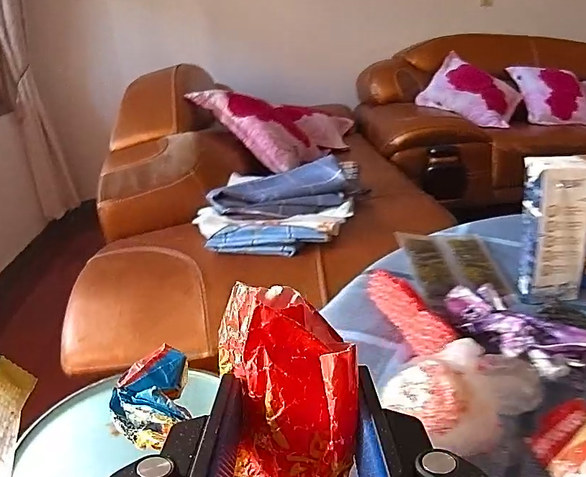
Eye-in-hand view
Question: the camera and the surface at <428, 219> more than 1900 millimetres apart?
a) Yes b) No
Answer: b)

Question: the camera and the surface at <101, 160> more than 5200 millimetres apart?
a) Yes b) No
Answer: b)

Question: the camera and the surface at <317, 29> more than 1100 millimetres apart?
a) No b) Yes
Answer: b)

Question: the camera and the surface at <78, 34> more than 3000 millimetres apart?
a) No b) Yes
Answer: a)

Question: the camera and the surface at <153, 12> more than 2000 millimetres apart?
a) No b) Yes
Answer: b)

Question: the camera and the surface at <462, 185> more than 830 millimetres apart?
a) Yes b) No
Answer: a)

